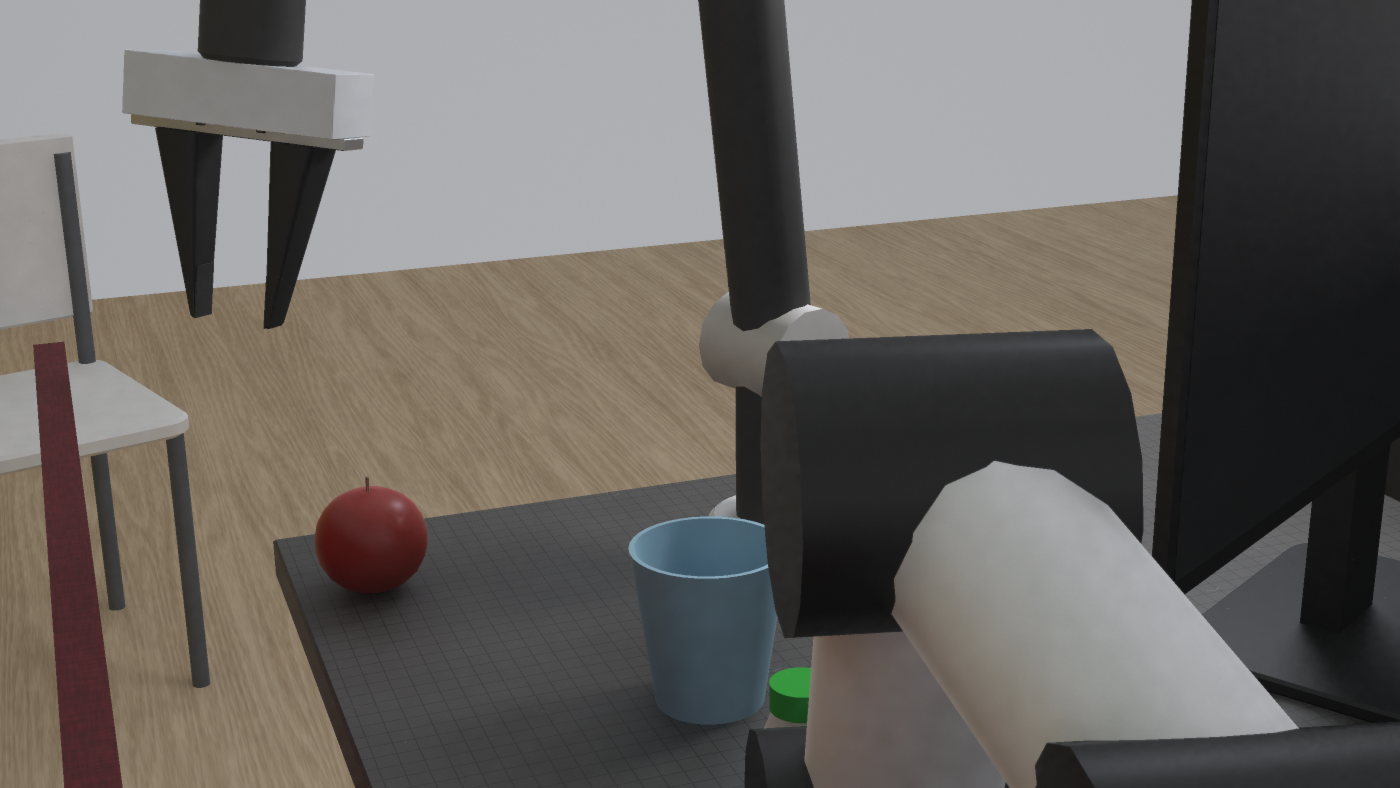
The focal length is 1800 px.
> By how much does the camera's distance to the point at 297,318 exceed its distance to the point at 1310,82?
4.177 m
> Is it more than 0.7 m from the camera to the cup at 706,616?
yes
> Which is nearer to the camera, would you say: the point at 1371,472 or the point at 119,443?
the point at 1371,472
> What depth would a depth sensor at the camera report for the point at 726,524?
1.063 m
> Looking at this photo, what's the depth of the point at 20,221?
2.948 m
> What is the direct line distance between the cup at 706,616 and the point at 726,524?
0.086 m
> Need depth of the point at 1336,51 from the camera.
0.893 m
